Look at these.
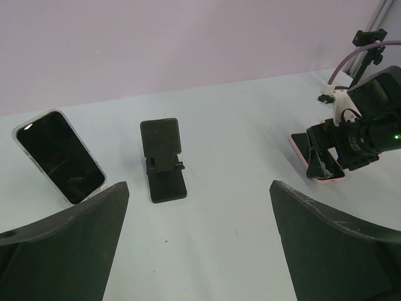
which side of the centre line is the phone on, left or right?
Left.
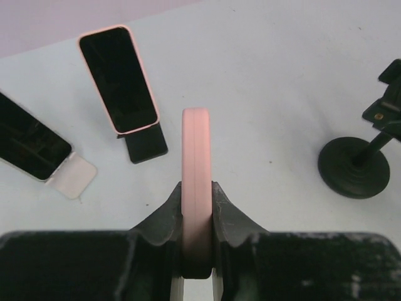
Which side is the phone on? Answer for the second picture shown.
Left.
